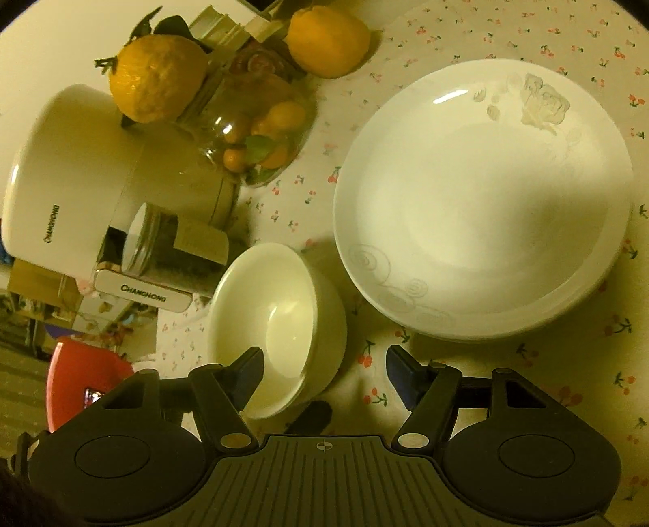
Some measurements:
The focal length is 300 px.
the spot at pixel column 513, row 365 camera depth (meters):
0.137
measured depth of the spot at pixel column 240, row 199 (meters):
0.358
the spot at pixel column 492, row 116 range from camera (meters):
0.155
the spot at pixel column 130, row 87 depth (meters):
0.181
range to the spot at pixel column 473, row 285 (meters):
0.149
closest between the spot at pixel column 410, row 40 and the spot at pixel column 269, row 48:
spot at pixel column 410, row 40
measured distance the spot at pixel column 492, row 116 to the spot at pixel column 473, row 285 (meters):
0.114
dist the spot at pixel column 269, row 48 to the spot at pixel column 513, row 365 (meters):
0.433
